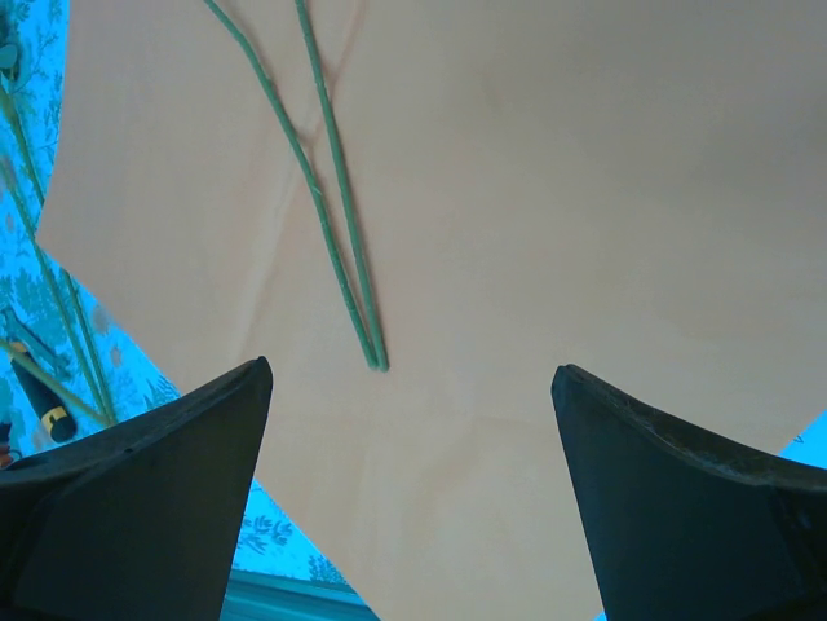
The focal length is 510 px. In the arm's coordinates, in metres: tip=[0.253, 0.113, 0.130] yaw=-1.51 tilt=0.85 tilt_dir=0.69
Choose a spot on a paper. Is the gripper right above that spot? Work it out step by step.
Paper: at (589, 180)
Where the gripper would land: (549, 305)
Offset right in the picture ≈ 0.016 m
Offset up in the picture ≈ 0.057 m
Picture right, in the arm's axes = (cos(yaw), sin(yaw)) = (cos(-1.51), sin(-1.51)) = (0.061, -0.998)
Picture up, in the arm's axes = (-sin(yaw), cos(yaw)) = (0.998, 0.061)
Move = offset right × picture right + offset up × picture up = 0.016 × (0.061, -0.998) + 0.057 × (0.998, 0.061) = (0.058, -0.012) m
New position = tip + move = (0.253, 0.113) + (0.058, -0.012) = (0.311, 0.101) m
Distance to move = √(0.058² + (-0.012)²) = 0.059 m
Lined up (within 0.02 m)? 0.059 ≥ 0.02, so no
